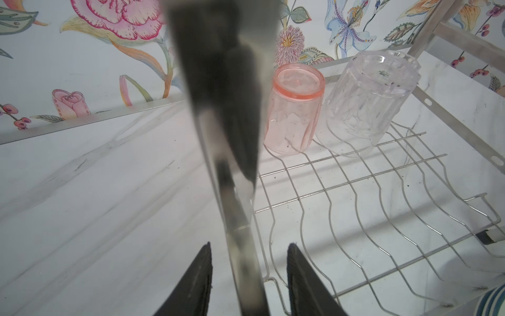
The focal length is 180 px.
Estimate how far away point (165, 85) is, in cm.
36.7
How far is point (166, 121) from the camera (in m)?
0.322
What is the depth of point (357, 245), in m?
0.221
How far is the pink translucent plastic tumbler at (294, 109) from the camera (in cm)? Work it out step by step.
True span ≈ 5.4 cm
Endpoints: (269, 105), (319, 114)
Span in the image = √((319 − 269)² + (114 − 105)²) = 51 px
Distance = focal length × true span ÷ span in the image = 180 × 5.4 ÷ 51 = 19.1 cm
